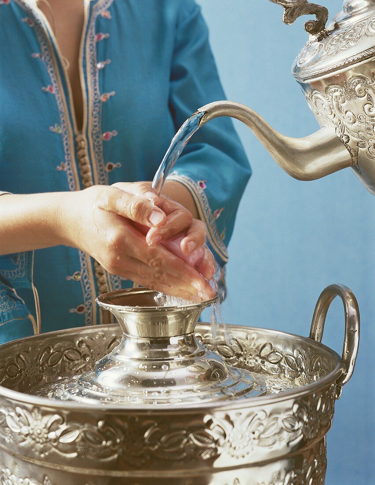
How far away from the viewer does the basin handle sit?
34.8 inches
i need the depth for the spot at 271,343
40.5 inches
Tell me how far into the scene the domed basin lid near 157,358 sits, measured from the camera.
34.4 inches
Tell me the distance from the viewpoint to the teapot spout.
33.8 inches
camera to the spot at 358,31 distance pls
30.8 inches
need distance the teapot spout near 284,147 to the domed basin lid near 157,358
9.3 inches
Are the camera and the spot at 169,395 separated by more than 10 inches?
Yes
